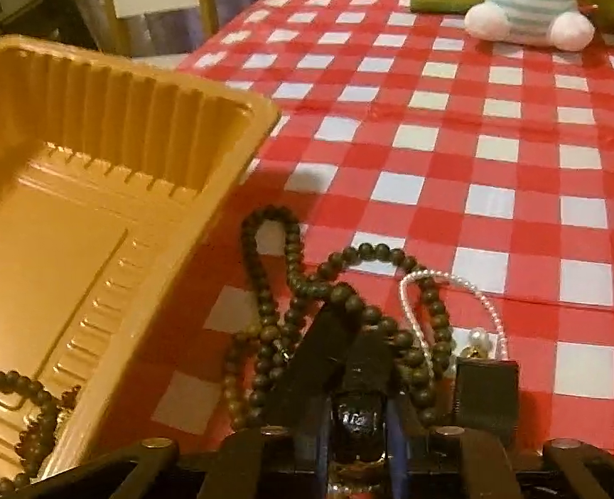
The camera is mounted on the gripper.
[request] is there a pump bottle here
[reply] No.
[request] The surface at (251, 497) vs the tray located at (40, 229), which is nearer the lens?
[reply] The surface at (251, 497).
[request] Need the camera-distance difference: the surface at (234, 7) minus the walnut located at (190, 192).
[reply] I'd need a view that shows the walnut, and this one doesn't.
